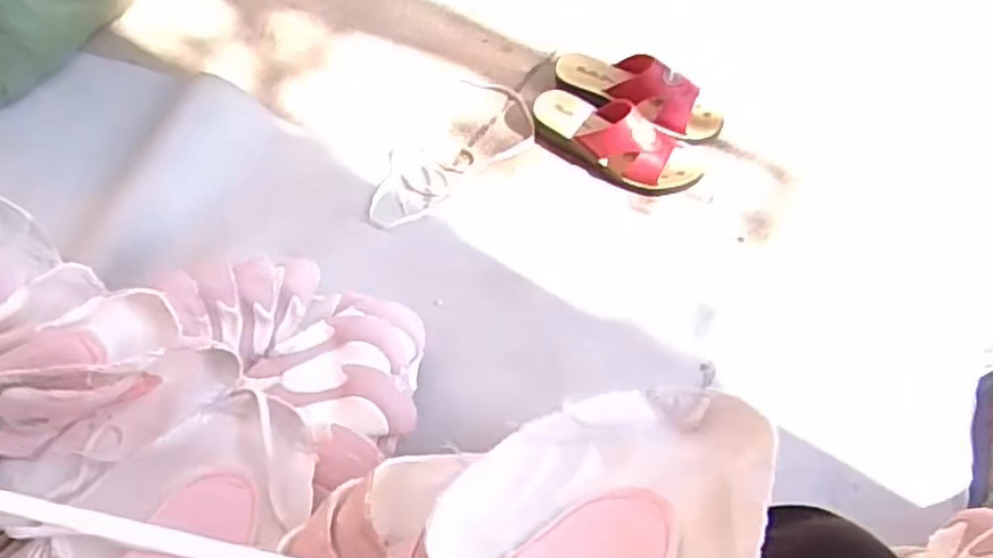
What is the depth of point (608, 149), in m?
0.920
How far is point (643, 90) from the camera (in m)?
0.958
